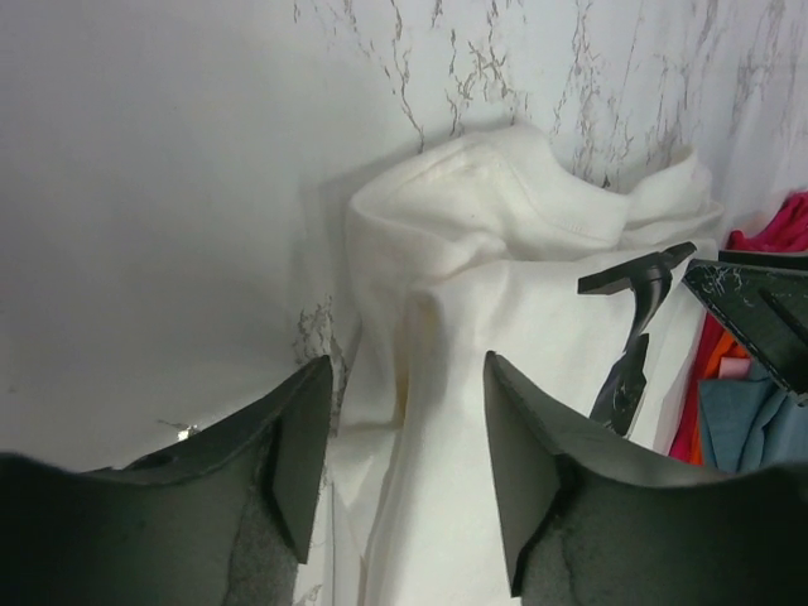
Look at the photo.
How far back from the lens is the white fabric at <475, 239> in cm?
approximately 16.3 centimeters
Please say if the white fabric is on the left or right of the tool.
right
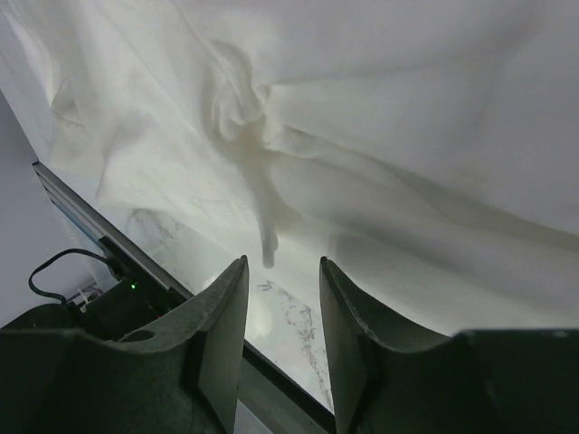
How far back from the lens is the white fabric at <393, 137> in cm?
approximately 10.1 centimeters
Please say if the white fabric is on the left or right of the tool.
right
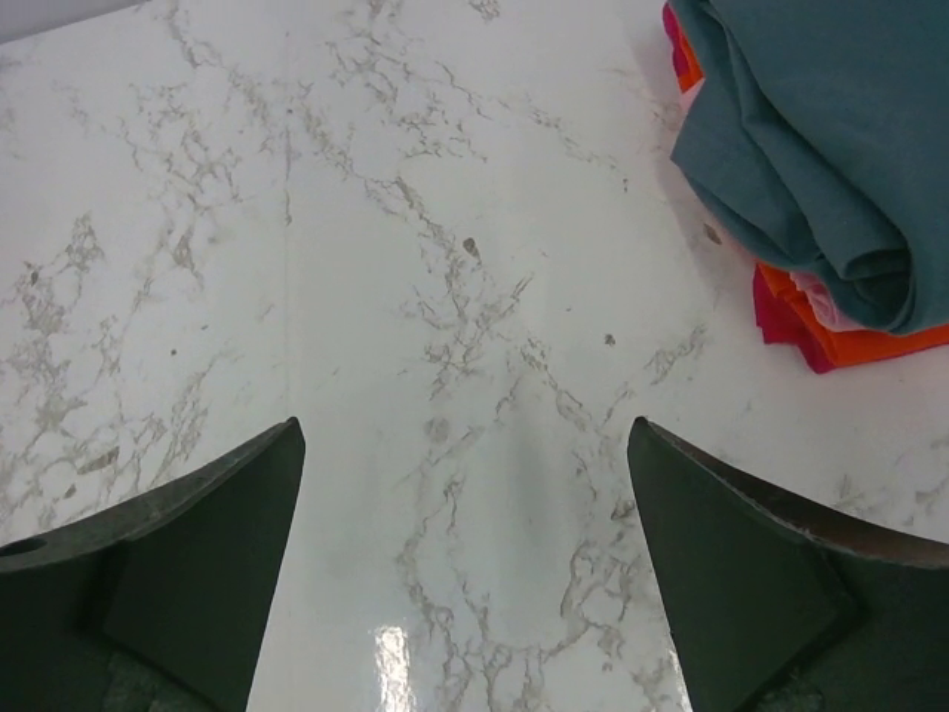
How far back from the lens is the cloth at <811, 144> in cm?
approximately 22.3 centimeters
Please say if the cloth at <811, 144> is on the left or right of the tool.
right
